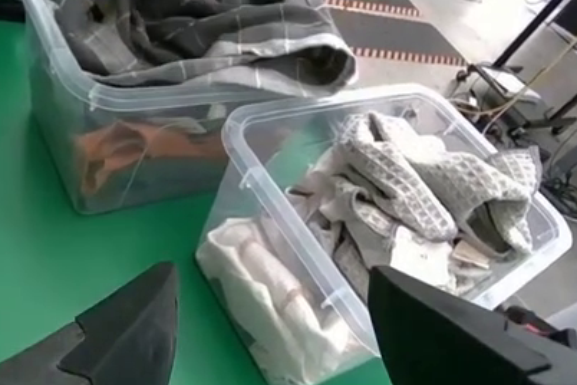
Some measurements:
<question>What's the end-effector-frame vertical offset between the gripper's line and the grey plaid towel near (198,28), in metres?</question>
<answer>Up 0.053 m.</answer>
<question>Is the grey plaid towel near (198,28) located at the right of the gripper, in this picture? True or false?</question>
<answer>False.</answer>
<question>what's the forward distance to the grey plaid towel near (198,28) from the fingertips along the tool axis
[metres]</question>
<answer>0.212 m.</answer>
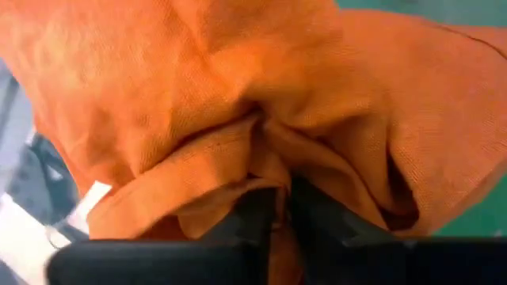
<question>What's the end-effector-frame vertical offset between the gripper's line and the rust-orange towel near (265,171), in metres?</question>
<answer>Up 0.018 m.</answer>
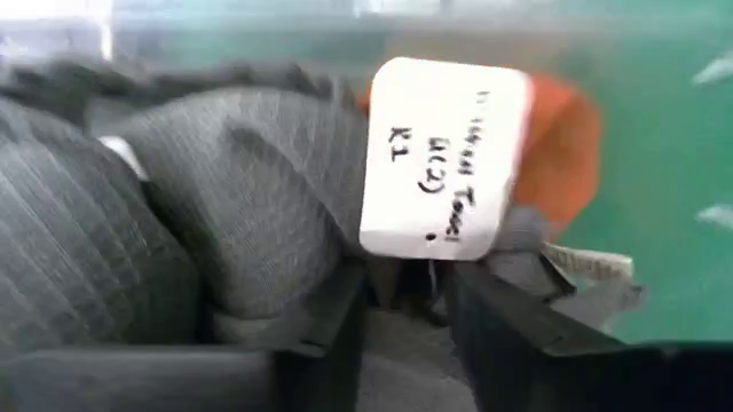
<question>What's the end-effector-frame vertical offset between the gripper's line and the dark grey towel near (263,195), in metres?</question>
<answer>Up 0.026 m.</answer>
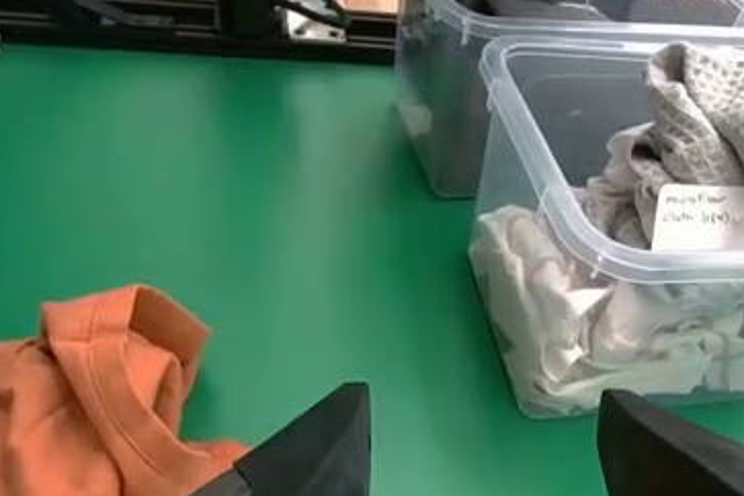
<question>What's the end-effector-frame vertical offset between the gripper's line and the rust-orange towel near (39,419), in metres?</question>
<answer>Down 0.072 m.</answer>
